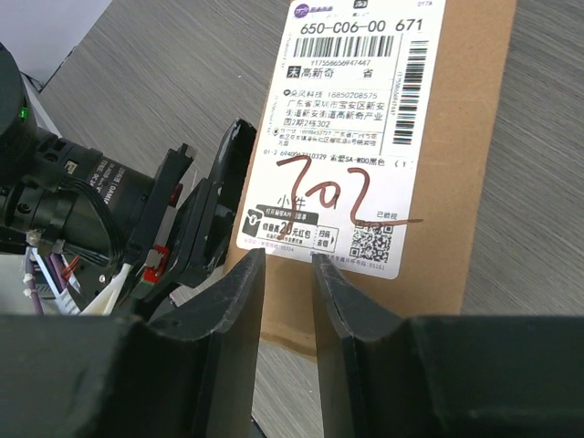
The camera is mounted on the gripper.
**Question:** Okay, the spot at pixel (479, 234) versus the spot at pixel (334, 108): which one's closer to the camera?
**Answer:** spot at pixel (334, 108)

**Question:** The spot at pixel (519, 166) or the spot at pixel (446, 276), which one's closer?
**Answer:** spot at pixel (446, 276)

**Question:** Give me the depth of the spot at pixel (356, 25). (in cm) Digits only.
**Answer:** 16.8

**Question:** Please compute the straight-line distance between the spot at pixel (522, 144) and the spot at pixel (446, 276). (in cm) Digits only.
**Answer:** 20.5

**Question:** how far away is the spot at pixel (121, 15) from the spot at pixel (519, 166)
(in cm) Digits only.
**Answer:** 52.1

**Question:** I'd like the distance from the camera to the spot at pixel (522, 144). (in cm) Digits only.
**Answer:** 28.1

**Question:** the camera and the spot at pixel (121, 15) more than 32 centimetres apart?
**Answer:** Yes

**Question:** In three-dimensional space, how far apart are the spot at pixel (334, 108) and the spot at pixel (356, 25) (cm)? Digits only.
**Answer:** 4.2

